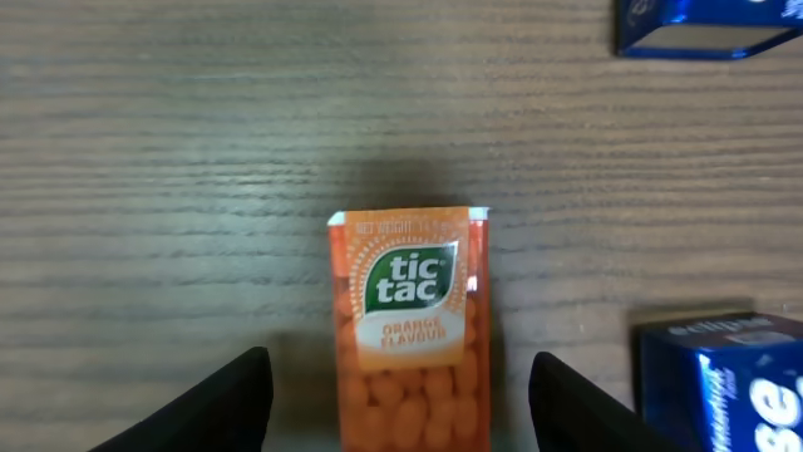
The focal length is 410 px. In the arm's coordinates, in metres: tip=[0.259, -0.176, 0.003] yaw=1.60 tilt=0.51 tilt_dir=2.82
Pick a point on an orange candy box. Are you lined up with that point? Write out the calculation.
Orange candy box: at (408, 333)
Going straight down, the gripper lands at: (393, 377)
Error right in the picture ≈ -0.001 m
Error up in the picture ≈ 0.015 m
Picture right, in the arm's axes = (cos(yaw), sin(yaw)) = (cos(1.60), sin(1.60)) = (-0.029, 1.000)
Picture up, in the arm's axes = (-sin(yaw), cos(yaw)) = (-1.000, -0.029)
Move = error right * picture right + error up * picture up = -0.001 * (-0.029, 1.000) + 0.015 * (-1.000, -0.029) = (-0.015, -0.001) m
Goal = tip + move = (0.259, -0.176) + (-0.015, -0.001) = (0.244, -0.177) m
Distance to move = sqrt((-0.015)^2 + (-0.001)^2) = 0.015 m
Lined up (within 0.02 m)? 0.015 < 0.02, so yes
